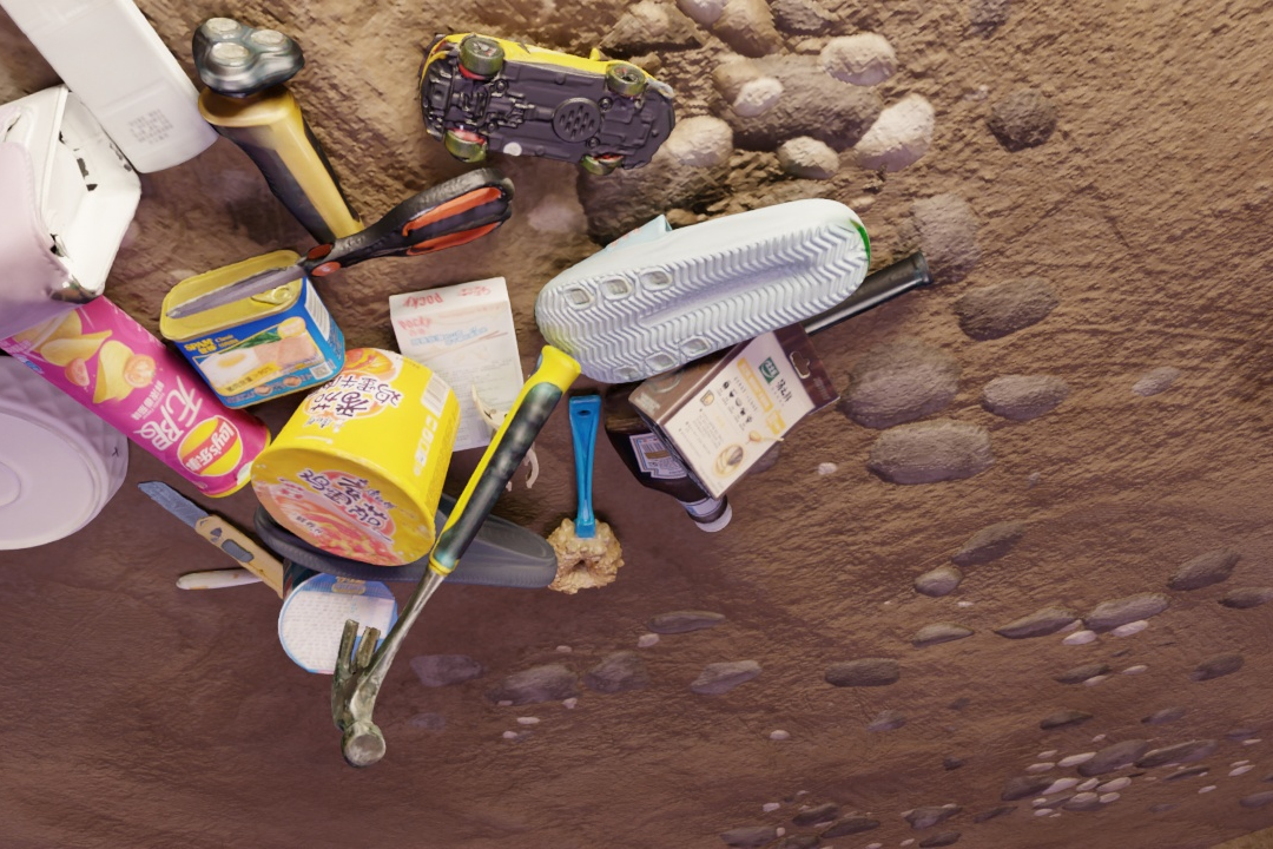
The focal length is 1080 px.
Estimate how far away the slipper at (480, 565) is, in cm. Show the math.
Edges: (256, 532), (551, 546)
Real span parallel to the image plane ≈ 24.6 cm
Apparent span = √((551 - 256)² + (546 - 532)²) = 295 px
Depth = focal length × real span / apparent span = 1080 × 24.6 / 295 = 90.1 cm
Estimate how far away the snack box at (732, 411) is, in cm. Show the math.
Edges: (669, 450), (806, 335)
Real span parallel to the image plane ≈ 13.4 cm
Apparent span = √((806 - 669)² + (450 - 335)²) = 179 px
Depth = focal length × real span / apparent span = 1080 × 13.4 / 179 = 80.8 cm
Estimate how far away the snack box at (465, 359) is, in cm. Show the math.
Edges: (444, 286), (475, 449)
Real span parallel to the image plane ≈ 12.5 cm
Apparent span = √((475 - 444)² + (449 - 286)²) = 166 px
Depth = focal length × real span / apparent span = 1080 × 12.5 / 166 = 81.3 cm
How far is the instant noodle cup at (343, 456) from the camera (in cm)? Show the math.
Edges: (365, 347), (365, 563)
Real span parallel to the image plane ≈ 15.7 cm
Apparent span = 563 - 347 = 216 px
Depth = focal length × real span / apparent span = 1080 × 15.7 / 216 = 78.5 cm
